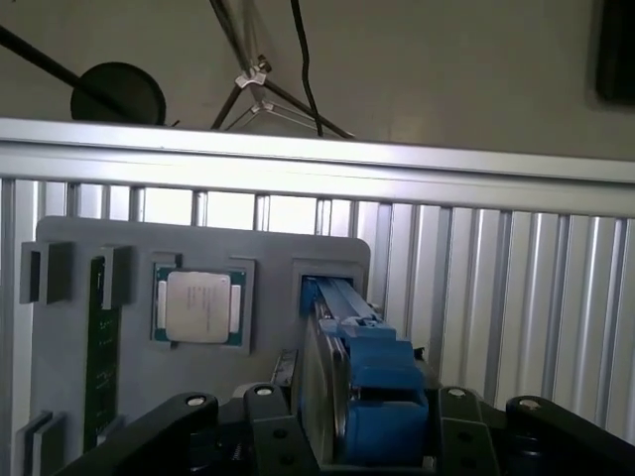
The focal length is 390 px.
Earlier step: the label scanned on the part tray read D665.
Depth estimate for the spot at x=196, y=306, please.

Roughly 23.1 cm.

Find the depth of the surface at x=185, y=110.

Roughly 104.0 cm.

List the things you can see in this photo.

A grey fixture plate, a square silver processor, a green circuit board, a blue and metallic part, black gripper fingers, a ridged metal surface and a tripod stand.

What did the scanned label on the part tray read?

D665

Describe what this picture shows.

Black gripper fingers are around a blue and metallic part next to a grey plate that holds a silver processor and a green board, all over a ridged metal surface.

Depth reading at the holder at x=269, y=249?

Roughly 24.3 cm.

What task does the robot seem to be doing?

Handling a computer part at a fixture

